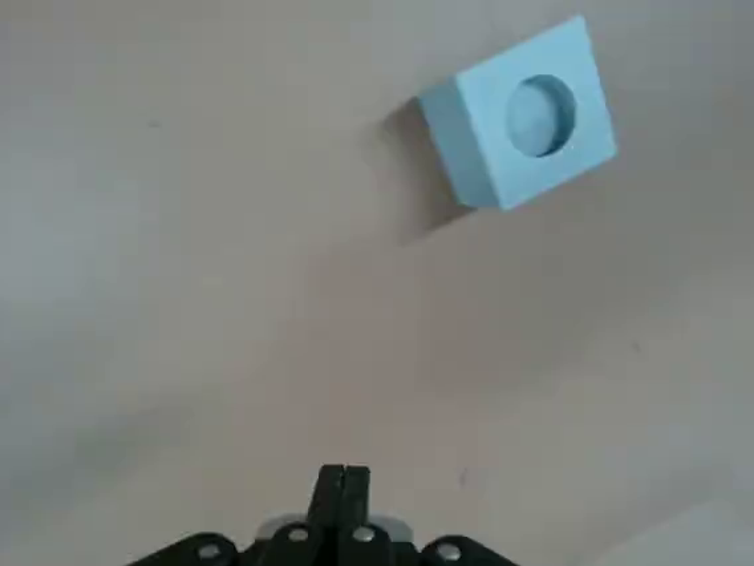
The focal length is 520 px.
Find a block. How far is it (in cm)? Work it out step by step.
Pixel: (521, 122)
Opposite edges: (442, 161), (600, 84)
Size in the image = sqrt((600 - 442)^2 + (161 - 84)^2) = 176 px
True size: about 11.4 cm
Distance from the camera = focal length * true size / size in the image = 520 * 11.4 / 176 = 33.7 cm
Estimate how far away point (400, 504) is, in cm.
48.8
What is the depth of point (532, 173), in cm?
33.3
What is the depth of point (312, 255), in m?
0.404
